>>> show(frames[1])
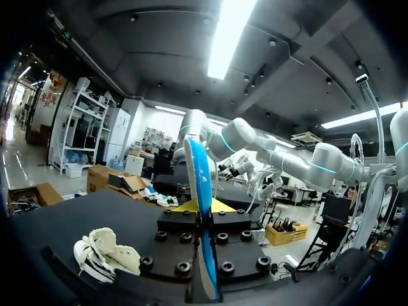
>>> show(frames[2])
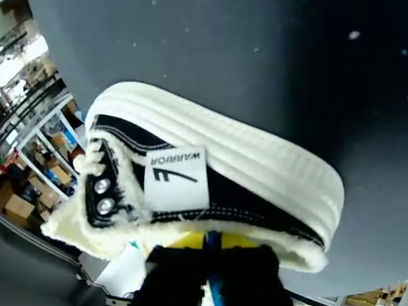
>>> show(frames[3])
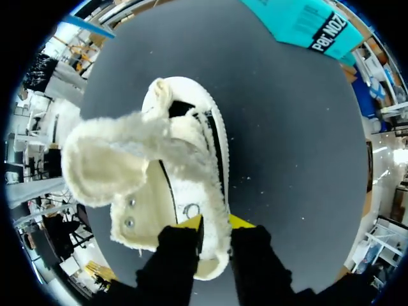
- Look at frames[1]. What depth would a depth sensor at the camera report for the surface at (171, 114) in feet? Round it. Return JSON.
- {"estimate_ft": 16}
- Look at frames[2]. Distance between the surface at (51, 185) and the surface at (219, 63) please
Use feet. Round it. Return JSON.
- {"estimate_ft": 11}
